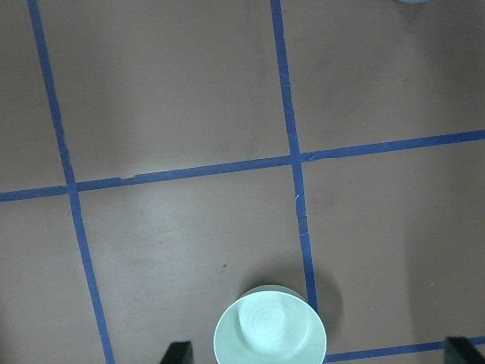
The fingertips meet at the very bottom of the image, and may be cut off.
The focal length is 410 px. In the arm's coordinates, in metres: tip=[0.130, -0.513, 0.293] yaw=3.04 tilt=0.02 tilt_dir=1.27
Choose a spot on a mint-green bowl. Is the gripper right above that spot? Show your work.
Mint-green bowl: at (269, 340)
Where the gripper would land: (298, 218)
Error right in the picture: about -0.036 m
Error up in the picture: about -0.143 m
Picture right, in the arm's axes = (cos(yaw), sin(yaw)) = (cos(3.04), sin(3.04)) = (-0.995, 0.101)
Picture up, in the arm's axes = (-sin(yaw), cos(yaw)) = (-0.101, -0.995)
Move = error right * picture right + error up * picture up = -0.036 * (-0.995, 0.101) + (-0.143) * (-0.101, -0.995) = (0.050, 0.139) m
New position = tip + move = (0.130, -0.513) + (0.050, 0.139) = (0.180, -0.374) m
Length of the move = sqrt(0.050^2 + 0.139^2) = 0.148 m
Lined up (within 0.02 m)? 0.148 >= 0.02, so no
